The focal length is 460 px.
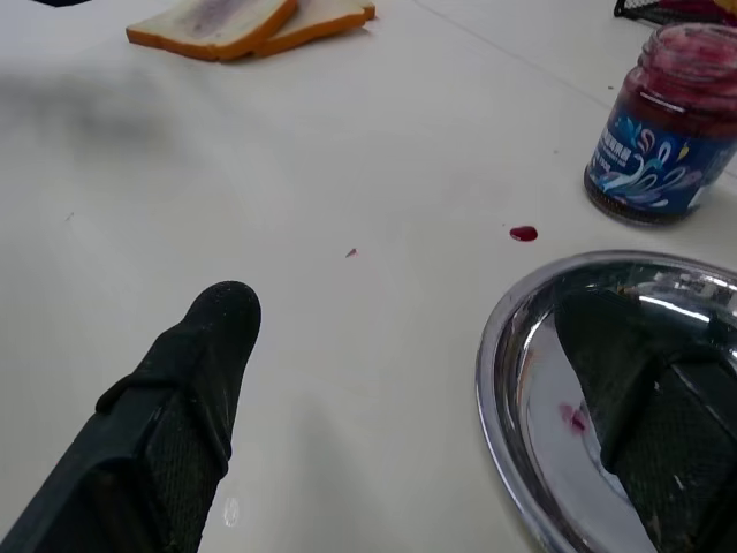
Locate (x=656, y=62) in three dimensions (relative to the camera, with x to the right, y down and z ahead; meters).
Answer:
(0.128, -0.093, 0.197)

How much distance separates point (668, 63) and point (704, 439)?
195 mm

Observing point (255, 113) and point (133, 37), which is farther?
point (133, 37)

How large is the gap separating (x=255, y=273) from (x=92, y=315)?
0.073 meters

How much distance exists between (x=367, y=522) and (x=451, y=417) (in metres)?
0.047

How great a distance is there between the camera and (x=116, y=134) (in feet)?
0.981

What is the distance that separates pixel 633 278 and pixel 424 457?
0.119m

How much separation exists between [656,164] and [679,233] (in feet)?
0.145

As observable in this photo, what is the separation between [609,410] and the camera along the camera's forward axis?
0.081 metres

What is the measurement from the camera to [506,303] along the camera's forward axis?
0.185 meters

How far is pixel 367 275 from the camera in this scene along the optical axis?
21.2cm

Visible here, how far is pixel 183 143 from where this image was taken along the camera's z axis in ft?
0.946

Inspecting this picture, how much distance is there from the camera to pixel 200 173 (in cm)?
26.5

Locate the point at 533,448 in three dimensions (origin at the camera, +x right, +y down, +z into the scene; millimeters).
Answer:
(55, 57, 146)

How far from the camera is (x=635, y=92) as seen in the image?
20.7 centimetres

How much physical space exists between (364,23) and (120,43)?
226 millimetres

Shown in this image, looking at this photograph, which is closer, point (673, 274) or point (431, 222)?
point (673, 274)

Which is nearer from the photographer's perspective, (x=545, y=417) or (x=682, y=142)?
(x=545, y=417)

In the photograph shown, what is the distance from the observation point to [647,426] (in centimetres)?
7.3

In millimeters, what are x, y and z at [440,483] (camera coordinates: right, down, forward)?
(25, 70, 151)

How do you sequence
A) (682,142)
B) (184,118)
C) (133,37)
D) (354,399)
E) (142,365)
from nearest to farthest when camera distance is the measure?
(142,365), (354,399), (682,142), (184,118), (133,37)

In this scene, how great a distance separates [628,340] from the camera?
77 millimetres

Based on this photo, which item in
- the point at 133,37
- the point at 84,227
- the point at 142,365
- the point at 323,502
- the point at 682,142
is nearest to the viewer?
the point at 142,365
